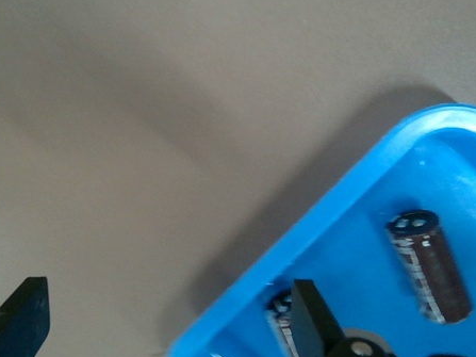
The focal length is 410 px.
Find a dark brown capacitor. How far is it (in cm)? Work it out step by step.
Position in the image: (416, 233)
Edges: (408, 212), (451, 323)
Size in the image = √((451 - 408)² + (323 - 212)²) = 119 px
Actual size ≈ 6.8 cm
Depth = focal length × actual size / size in the image = 410 × 6.8 / 119 = 23.4 cm
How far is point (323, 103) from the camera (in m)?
0.251
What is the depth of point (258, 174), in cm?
26.9
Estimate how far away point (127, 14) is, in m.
0.259
